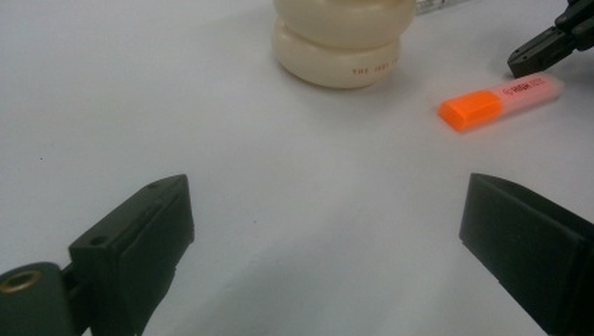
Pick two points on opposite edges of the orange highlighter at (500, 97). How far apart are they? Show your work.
Physical size ≈ 2.2 cm
Edges: (496, 86), (506, 114)
Size in the image = sqrt((506 - 496)^2 + (114 - 86)^2) = 30 px
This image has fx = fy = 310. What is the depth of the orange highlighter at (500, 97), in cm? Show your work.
Distance = focal length * physical size / size in the image = 310 * 2.2 / 30 = 22.7 cm
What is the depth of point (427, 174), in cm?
18.6
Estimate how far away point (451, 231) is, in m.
0.161
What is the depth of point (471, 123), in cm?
21.5
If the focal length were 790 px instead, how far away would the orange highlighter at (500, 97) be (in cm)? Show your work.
Distance = focal length * physical size / size in the image = 790 * 2.2 / 30 = 57.9 cm
